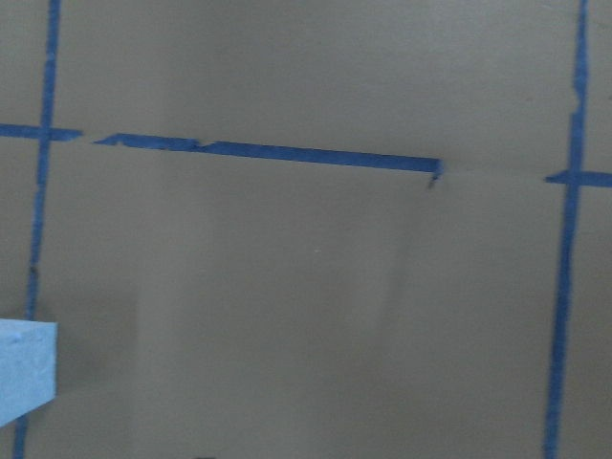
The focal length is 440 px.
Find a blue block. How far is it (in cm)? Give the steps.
Pixel: (26, 341)
Opposite edges: (28, 321), (28, 411)
Span in pixels = 411 − 321 = 90 px
Physical span ≈ 6.5 cm
Depth = focal length × physical span ÷ span in pixels = 440 × 6.5 ÷ 90 = 31.8 cm
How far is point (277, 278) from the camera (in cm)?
33.2
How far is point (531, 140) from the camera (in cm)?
31.3
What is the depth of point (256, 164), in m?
0.334
